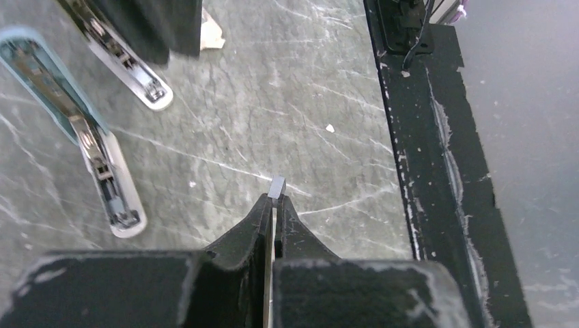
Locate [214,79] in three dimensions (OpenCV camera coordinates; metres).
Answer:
(-0.083, -0.096, 0.327)

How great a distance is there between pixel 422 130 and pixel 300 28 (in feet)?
0.645

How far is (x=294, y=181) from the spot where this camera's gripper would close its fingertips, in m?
0.163

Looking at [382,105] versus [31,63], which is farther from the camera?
[382,105]

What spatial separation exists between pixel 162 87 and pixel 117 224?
142 millimetres

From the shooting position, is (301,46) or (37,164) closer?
(37,164)

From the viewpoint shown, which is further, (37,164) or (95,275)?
(37,164)

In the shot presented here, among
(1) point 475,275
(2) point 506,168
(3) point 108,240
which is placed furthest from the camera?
(2) point 506,168

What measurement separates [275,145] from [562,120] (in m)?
0.398

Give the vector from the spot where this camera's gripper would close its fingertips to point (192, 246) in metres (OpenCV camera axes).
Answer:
(-0.085, 0.058, 0.127)

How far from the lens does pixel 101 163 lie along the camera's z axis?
0.842 feet

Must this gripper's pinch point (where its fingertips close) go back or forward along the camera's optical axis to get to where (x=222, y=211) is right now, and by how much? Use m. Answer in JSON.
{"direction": "forward", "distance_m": 0.141}

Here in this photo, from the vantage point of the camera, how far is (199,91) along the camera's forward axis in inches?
12.58

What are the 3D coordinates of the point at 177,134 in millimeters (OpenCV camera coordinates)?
(-115, -32, 303)

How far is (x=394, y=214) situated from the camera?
0.321 m

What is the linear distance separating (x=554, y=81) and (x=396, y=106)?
0.848 ft

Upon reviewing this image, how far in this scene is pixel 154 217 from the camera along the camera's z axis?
27.8cm

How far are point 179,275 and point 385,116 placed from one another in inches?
13.86

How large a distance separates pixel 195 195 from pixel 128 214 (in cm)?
6.1

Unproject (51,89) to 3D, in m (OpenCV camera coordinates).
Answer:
(-0.178, -0.057, 0.218)

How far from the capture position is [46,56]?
201mm

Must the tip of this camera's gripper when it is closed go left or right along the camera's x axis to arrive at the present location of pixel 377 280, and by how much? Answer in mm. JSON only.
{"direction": "right", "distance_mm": 16}

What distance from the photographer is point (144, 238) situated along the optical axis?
0.271 meters

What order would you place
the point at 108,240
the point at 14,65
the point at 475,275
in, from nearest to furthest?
the point at 14,65, the point at 108,240, the point at 475,275

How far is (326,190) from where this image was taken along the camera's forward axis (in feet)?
1.032

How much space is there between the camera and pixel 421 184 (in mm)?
335

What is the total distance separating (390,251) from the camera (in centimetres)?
30.9
